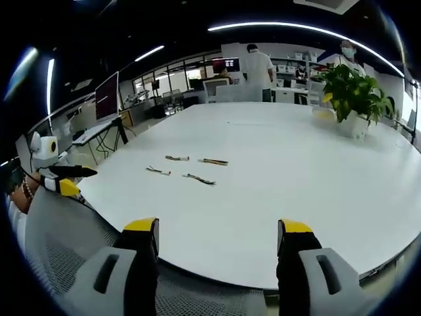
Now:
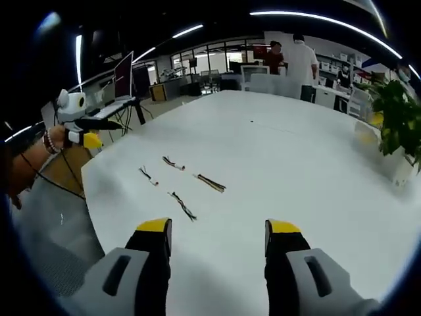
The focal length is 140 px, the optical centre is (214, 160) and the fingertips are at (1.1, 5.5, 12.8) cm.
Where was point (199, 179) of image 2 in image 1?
[204, 162]
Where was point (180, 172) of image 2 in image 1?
[186, 162]
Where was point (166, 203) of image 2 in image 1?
[183, 184]
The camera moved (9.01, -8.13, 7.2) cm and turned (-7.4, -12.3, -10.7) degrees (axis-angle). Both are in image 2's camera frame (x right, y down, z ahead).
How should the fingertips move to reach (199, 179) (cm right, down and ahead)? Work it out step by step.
In image 1: (204, 162)
Lens distortion: small
Corrected for the turn = (204, 162) rotated by (7.4, 12.3, 10.7) degrees = (236, 145)
Disparity in x = 236 − 199 = 37 px
Pixels from centre = 236 − 214 = 22 px
Depth = (focal length × move right − pixels from centre × move ahead) / disparity = (140 × 9.01 − 22 × 7.2) / 37 = (1261.4 − 158.4) / 37 = 1103 / 37 = 29.8 cm
Right of the camera ≈ -3.4 cm
Down from the camera ≈ 4.1 cm
Offset = (right, down, depth) − fingertips = (-3.4, 4.1, 29.8) − (1.1, 5.5, 12.8) = (-4.5, -1.4, 17.0) cm
Between the fingers? no
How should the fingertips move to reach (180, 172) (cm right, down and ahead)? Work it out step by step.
In image 1: (186, 162)
Lens distortion: small
Corrected for the turn = (186, 162) rotated by (7.4, 12.3, 10.7) degrees = (218, 142)
Disparity in x = 218 − 180 = 38 px
Pixels from centre = 218 − 214 = 4 px
Depth = (focal length × move right − pixels from centre × move ahead) / disparity = (140 × 9.01 − 4 × 7.2) / 38 = (1261.4 − 28.8) / 38 = 1232.6 / 38 = 32.4 cm
Right of the camera ≈ -8.2 cm
Down from the camera ≈ 2.7 cm
Offset = (right, down, depth) − fingertips = (-8.2, 2.7, 32.4) − (1.1, 5.5, 12.8) = (-9.3, -2.8, 19.6) cm
Between the fingers? no
